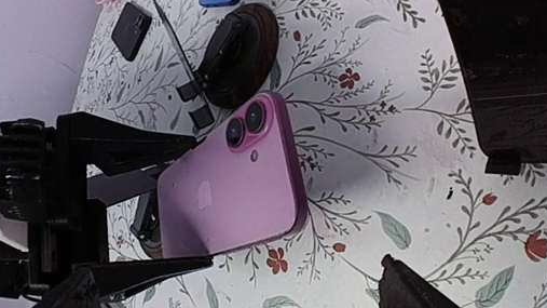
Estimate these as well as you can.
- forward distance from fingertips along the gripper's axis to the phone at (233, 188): 8.5 cm
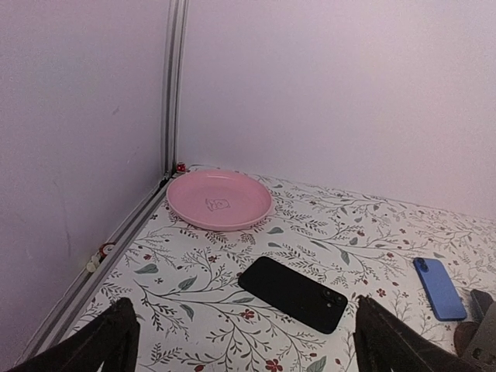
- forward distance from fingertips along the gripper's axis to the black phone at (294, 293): 17.3 cm
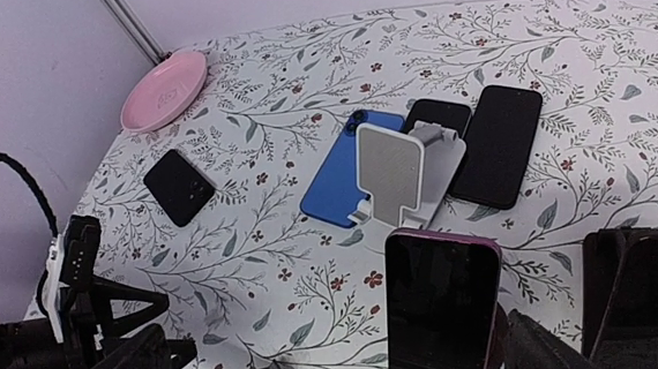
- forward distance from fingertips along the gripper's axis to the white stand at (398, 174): 21.7 cm
